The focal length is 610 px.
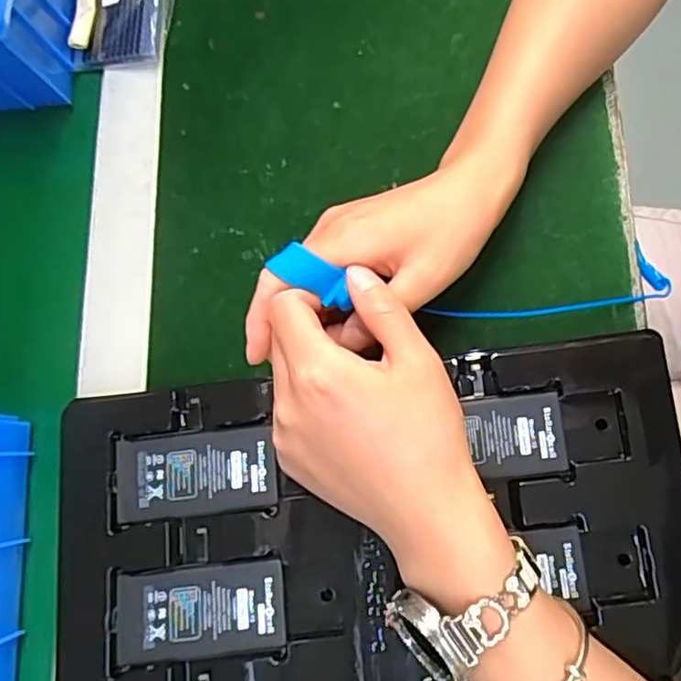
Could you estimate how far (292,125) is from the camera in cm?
40.4

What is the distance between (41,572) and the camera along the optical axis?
1.742 ft

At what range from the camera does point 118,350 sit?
39.2 cm

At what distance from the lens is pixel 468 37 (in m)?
0.391

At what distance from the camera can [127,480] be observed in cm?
35.7

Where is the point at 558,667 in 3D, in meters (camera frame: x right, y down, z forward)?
(0.091, 0.135, 0.253)

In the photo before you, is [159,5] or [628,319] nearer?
[628,319]

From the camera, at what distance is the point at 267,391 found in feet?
1.152

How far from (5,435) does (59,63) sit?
24.2 centimetres

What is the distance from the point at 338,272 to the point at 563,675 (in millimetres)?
199

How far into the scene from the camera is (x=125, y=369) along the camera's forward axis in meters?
0.388

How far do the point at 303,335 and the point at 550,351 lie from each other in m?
0.140

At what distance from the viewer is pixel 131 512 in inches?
13.92

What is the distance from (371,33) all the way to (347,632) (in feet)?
1.208

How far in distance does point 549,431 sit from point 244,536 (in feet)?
0.563

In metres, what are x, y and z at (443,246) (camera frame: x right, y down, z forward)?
(0.051, -0.046, 0.293)

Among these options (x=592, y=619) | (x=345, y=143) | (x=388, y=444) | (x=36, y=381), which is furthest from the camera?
(x=36, y=381)

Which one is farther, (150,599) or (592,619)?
(150,599)

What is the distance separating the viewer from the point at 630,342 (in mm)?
314

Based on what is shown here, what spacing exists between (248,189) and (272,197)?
0.056ft

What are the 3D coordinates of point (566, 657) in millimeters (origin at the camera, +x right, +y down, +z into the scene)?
(95, 132, 254)

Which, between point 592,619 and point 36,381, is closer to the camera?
point 592,619

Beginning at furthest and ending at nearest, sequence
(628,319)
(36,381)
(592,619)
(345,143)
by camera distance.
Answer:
1. (36,381)
2. (345,143)
3. (628,319)
4. (592,619)
